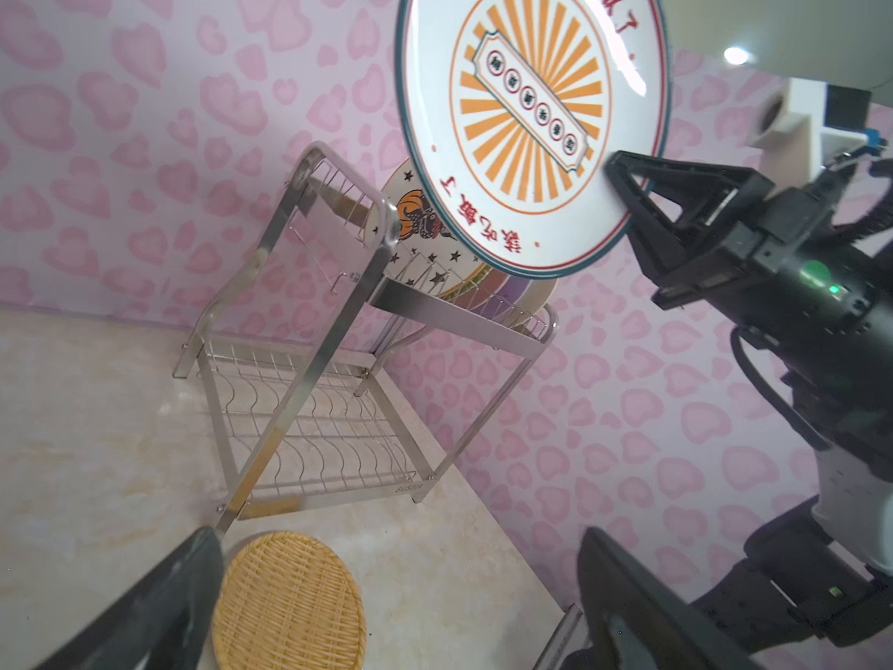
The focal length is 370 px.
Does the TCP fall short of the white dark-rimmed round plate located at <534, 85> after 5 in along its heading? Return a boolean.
true
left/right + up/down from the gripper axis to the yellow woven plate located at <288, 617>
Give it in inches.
left by 4.7 / down by 14.3
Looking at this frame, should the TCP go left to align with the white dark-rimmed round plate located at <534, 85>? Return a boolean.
false
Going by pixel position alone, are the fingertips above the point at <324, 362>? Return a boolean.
false
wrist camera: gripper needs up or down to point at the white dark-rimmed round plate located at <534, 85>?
up
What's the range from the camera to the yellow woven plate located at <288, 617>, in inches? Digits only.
16.4
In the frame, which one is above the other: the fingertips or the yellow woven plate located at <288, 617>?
the fingertips
